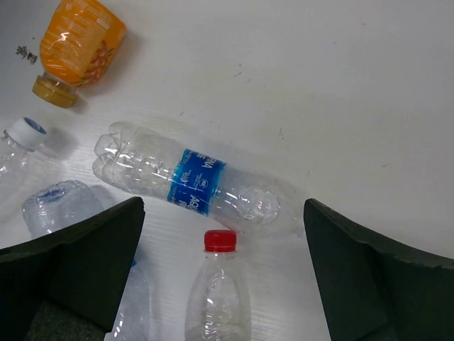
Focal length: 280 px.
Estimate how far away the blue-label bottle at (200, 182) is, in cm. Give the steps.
True size ≈ 5.3 cm
Opposite edges: (191, 209), (209, 157)
Size in the image = √((209 − 191)² + (209 − 157)²) = 55 px
Depth = focal length × true size / size in the image = 280 × 5.3 / 55 = 27.0 cm
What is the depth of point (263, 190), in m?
0.29
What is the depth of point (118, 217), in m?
0.12
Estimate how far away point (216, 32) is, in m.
0.34
